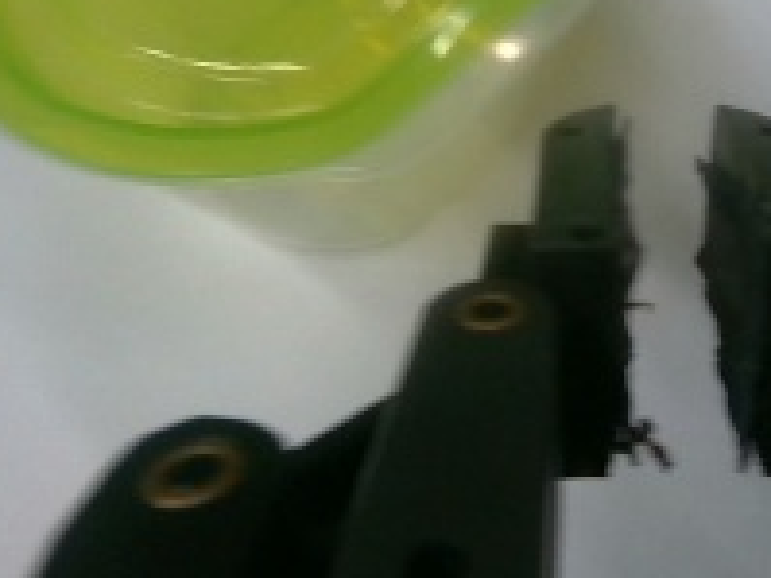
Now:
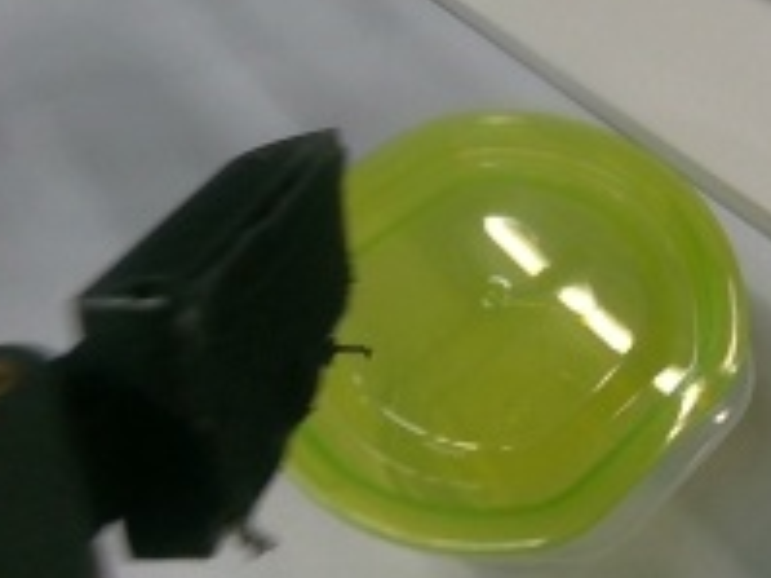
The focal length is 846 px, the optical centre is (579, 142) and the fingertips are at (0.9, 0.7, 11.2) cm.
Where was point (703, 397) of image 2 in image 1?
out of view
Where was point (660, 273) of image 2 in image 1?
out of view
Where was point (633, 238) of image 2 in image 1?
out of view
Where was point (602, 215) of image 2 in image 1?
out of view
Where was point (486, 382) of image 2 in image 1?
[248, 0]
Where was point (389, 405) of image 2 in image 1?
[129, 33]
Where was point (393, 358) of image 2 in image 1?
out of view
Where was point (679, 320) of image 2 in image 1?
out of view
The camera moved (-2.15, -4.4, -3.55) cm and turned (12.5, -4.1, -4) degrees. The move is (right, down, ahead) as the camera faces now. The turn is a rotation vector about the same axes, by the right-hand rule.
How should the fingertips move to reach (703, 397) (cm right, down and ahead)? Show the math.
Match in image 1: out of view, so can't triangulate
Depth by eye ≈ 16.0 cm
Right of the camera = (x − centre x) × depth / focal length = (703 − 579) × 16.0 / 846 = 2.3 cm
Down from the camera = (y − centre y) × depth / focal length = (397 − 142) × 16.0 / 846 = 4.8 cm
Offset = (right, down, depth) − fingertips = (2.3, 4.8, 16.0) − (0.9, 0.7, 11.2) = (1.4, 4.1, 4.8) cm
Would the fingertips close on that exact spot? no
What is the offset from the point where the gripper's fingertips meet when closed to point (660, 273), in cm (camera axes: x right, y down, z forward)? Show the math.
Match in image 1: out of view, so can't triangulate
Depth by eye ≈ 18.9 cm
Right of the camera = (x − centre x) × depth / focal length = (660 − 579) × 18.9 / 846 = 1.8 cm
Down from the camera = (y − centre y) × depth / focal length = (273 − 142) × 18.9 / 846 = 2.9 cm
Offset = (right, down, depth) − fingertips = (1.8, 2.9, 18.9) − (0.9, 0.7, 11.2) = (0.9, 2.2, 7.7) cm
Would the fingertips close on that exact spot? no
